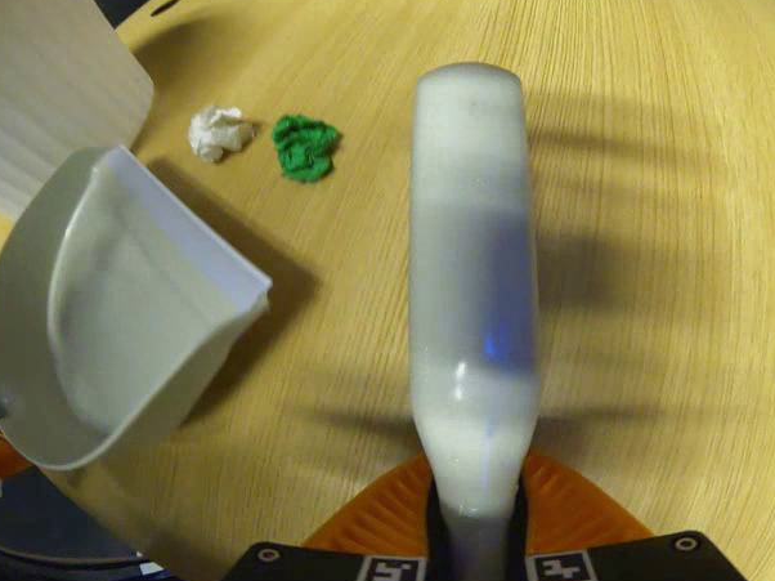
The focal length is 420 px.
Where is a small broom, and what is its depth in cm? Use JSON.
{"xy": [470, 260], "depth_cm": 10.1}
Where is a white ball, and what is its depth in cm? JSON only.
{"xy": [220, 134], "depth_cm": 20.0}
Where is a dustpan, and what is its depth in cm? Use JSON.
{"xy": [110, 312], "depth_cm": 19.7}
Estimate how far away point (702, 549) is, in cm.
6.2
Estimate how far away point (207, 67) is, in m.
0.253
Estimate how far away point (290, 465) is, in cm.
16.5
